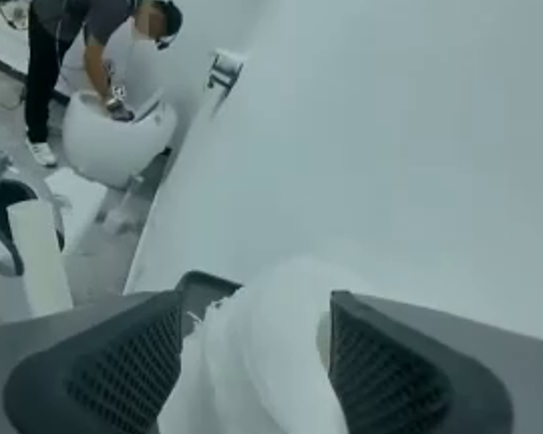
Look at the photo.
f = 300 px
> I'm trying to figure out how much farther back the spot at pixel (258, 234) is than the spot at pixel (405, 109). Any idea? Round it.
~17 centimetres
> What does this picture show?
Two dark ridged gripper fingers are around a soft white object beside a large pale surface, while a person in the background bends over a rounded white object.
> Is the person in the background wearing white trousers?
No, they are dark.
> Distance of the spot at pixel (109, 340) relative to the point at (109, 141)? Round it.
~158 centimetres
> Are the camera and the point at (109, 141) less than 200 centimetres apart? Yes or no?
Yes
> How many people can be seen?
There is one person.
